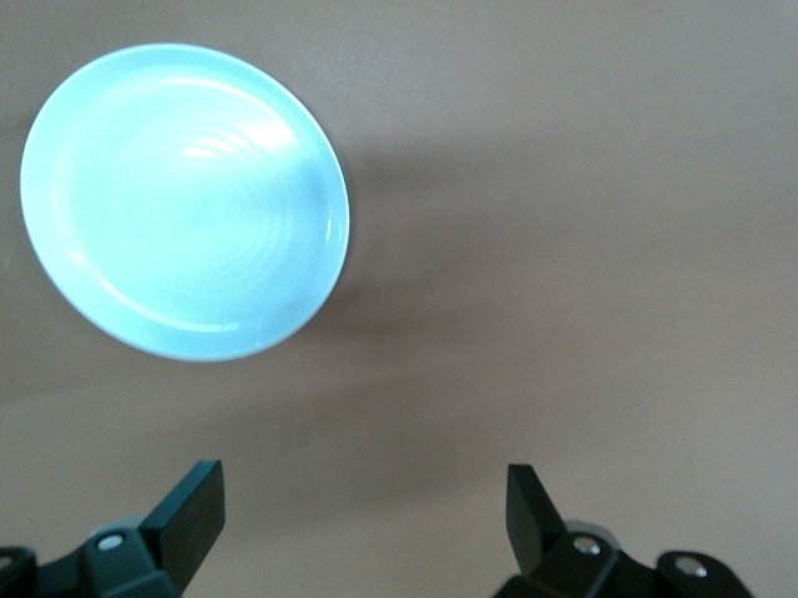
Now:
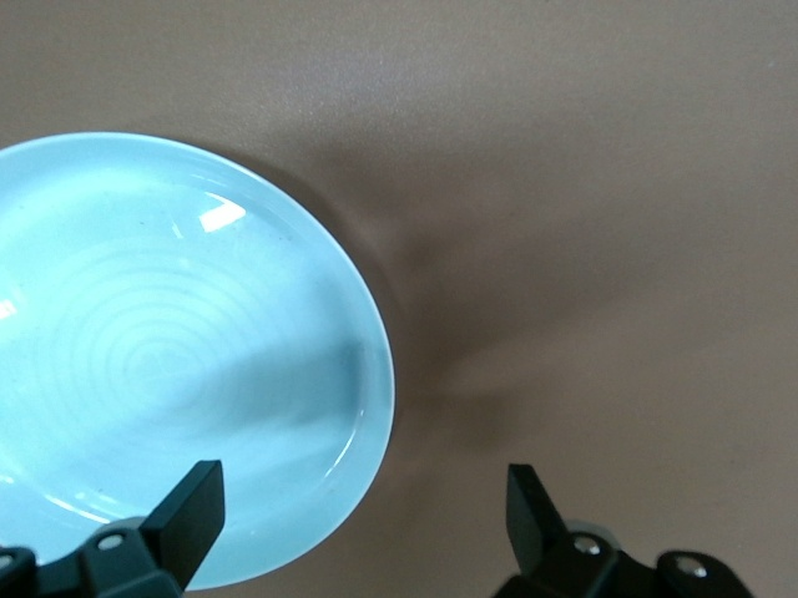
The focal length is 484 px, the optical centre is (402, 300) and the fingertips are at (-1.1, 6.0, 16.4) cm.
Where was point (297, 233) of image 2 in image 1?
[302, 134]
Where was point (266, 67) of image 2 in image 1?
[303, 32]
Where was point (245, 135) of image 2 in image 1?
[281, 70]
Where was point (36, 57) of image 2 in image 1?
out of view
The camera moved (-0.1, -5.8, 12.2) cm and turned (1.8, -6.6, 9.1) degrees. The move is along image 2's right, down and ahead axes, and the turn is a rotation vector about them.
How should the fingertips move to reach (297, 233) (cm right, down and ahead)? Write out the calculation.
Match in image 1: (302, 134)
Lens distortion: small
Corrected for the turn = (302, 134) rotated by (-1.8, 6.6, -9.1) degrees = (337, 167)
Disparity in y = 167 − 233 = -66 px
Pixels from centre = 167 − 300 = -133 px
Depth = (focal length × move down − pixels from centre × move ahead) / disparity = (484 × (-5.8) − (-133) × 12.2) / (-66) = (-2807.2 − (-1622.6)) / (-66) = -1184.6 / (-66) = 17.9 cm
Right of the camera = (x − centre x) × depth / focal length = (297 − 402) × 17.9 / 484 = -3.9 cm
Down from the camera = (y − centre y) × depth / focal length = (233 − 300) × 17.9 / 484 = -2.5 cm
Offset = (right, down, depth) − fingertips = (-3.9, -2.5, 17.9) − (-1.1, 6.0, 16.4) = (-2.8, -8.5, 1.5) cm
Between the fingers? no
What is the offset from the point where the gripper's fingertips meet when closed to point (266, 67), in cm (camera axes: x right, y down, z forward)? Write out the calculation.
Match in image 1: (303, 32)
Lens distortion: small
Corrected for the turn = (303, 32) rotated by (-1.8, 6.6, -9.1) degrees = (323, 71)
Disparity in x = 323 − 266 = 57 px
Pixels from centre = 323 − 402 = -79 px
Depth = (focal length × move right − pixels from centre × move ahead) / disparity = (484 × (-0.1) − (-79) × 12.2) / 57 = (-48.4 − (-963.8)) / 57 = 915.4 / 57 = 16.1 cm
Right of the camera = (x − centre x) × depth / focal length = (266 − 402) × 16.1 / 484 = -4.5 cm
Down from the camera = (y − centre y) × depth / focal length = (67 − 300) × 16.1 / 484 = -7.8 cm
Offset = (right, down, depth) − fingertips = (-4.5, -7.8, 16.1) − (-1.1, 6.0, 16.4) = (-3.4, -13.8, -0.3) cm
Between the fingers? no
